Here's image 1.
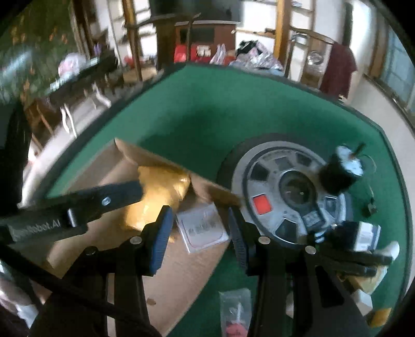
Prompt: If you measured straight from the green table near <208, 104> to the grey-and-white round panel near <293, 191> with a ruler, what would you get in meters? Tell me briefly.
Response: That's roughly 0.243 meters.

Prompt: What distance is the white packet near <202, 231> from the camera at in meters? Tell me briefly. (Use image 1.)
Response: About 0.148 meters.

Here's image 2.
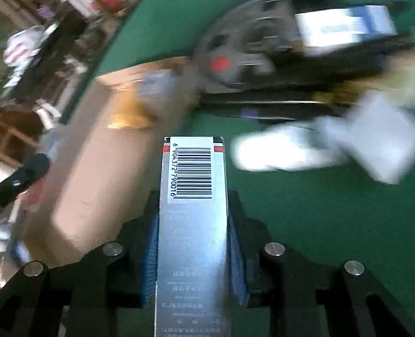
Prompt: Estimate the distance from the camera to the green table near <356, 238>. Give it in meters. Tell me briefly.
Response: About 0.154 meters.

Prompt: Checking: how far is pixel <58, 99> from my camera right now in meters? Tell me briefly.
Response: Roughly 2.039 meters from the viewpoint.

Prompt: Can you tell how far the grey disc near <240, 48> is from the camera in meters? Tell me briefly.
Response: It's about 0.289 meters away.

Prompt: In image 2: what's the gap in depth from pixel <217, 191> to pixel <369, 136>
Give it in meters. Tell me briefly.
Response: Around 0.040 meters, I think.

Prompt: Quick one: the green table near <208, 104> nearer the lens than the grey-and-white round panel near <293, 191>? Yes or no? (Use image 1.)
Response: No

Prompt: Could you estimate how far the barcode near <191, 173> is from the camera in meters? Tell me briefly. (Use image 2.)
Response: It's 0.112 meters away.

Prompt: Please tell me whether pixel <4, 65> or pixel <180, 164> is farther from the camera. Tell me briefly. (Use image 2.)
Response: Pixel <4, 65> is more distant.

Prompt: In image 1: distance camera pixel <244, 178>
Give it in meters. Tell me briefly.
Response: The camera is 0.206 meters from pixel <244, 178>.

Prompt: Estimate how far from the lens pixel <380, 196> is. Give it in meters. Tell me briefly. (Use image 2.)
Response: I'd say 0.154 meters.

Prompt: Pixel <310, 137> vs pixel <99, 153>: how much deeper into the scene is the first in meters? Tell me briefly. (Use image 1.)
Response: I'd say 0.055 meters.

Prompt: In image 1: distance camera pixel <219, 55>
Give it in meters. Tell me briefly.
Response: Somewhere near 1.335 meters.

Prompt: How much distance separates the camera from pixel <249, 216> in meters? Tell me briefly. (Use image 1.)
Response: Estimated at 0.176 meters.

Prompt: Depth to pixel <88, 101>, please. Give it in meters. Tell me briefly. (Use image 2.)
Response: It's roughly 0.381 meters from the lens.

